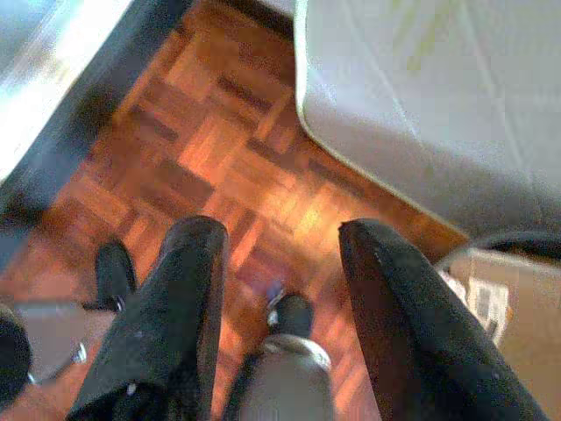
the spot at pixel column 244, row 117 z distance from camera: 27.6 inches
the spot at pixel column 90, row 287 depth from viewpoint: 27.3 inches
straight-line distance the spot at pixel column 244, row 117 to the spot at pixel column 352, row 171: 9.2 inches
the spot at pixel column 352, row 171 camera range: 26.2 inches
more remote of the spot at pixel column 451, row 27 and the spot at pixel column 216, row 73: the spot at pixel column 216, row 73
